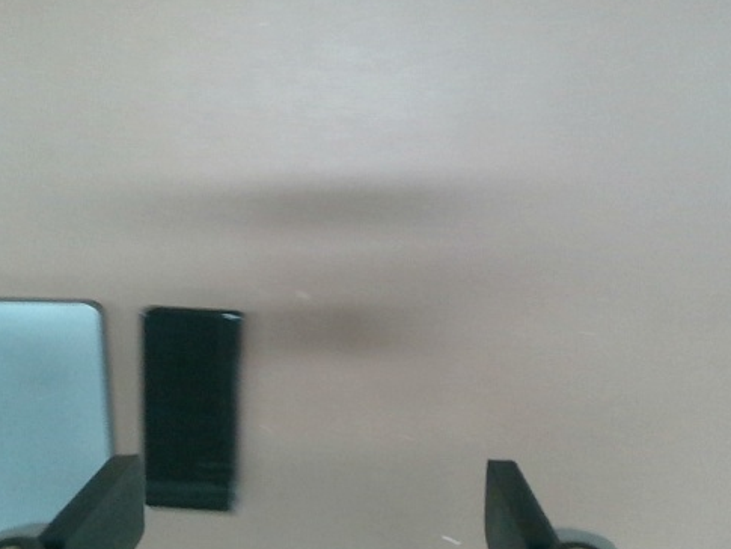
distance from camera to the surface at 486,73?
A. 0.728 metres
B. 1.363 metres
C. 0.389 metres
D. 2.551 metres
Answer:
C
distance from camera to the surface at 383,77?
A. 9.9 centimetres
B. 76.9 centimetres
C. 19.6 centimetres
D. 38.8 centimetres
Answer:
D
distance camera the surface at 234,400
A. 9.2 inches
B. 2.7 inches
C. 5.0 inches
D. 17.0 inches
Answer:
D
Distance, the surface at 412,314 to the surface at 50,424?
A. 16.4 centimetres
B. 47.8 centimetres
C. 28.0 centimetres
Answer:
C
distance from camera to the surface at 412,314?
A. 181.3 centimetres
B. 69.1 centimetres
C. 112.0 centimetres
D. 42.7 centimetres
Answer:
D
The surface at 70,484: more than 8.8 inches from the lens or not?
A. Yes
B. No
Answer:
A
